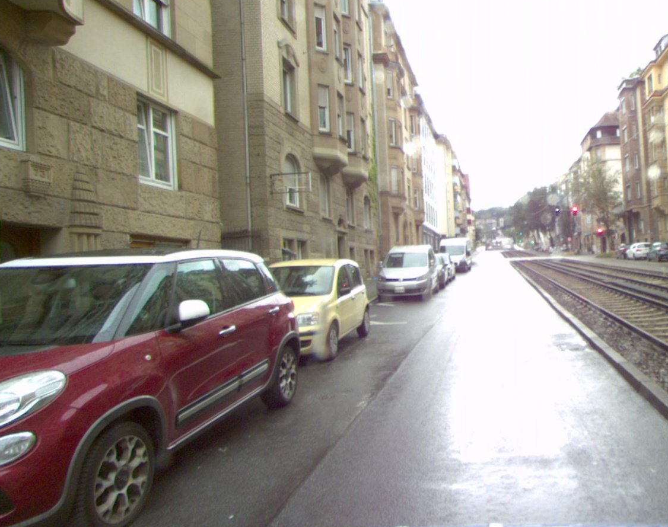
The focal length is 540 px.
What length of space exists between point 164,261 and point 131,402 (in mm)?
9573

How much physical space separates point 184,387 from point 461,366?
14.6 ft

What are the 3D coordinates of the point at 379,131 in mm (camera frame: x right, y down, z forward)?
(3321, -8708, 36339)

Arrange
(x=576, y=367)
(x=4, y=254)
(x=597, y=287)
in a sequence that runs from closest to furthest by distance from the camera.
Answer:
(x=576, y=367)
(x=4, y=254)
(x=597, y=287)

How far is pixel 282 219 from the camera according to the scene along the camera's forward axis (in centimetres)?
1866

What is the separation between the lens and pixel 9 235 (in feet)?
32.1

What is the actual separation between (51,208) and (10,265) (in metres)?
1.43

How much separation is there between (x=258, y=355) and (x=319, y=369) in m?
3.10

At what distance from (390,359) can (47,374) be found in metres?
5.72

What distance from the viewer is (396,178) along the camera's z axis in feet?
123

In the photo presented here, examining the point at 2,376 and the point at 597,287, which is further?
the point at 597,287

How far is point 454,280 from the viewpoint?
90.5 feet

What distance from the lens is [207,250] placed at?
14.2 m

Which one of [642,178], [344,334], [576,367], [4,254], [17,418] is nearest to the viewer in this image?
[17,418]

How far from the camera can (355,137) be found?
25.9 metres

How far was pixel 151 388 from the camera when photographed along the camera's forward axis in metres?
3.98

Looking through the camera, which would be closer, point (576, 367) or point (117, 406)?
point (117, 406)

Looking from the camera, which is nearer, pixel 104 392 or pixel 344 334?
pixel 104 392

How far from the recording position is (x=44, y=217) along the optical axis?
9879 mm

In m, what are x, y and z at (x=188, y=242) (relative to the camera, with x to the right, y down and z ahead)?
(-2.93, -0.48, 13.51)

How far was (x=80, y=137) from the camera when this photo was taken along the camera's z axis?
10.7 metres

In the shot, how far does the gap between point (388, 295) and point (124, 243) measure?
8092mm

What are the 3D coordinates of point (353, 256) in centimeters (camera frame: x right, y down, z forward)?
(126, -35, 2723)
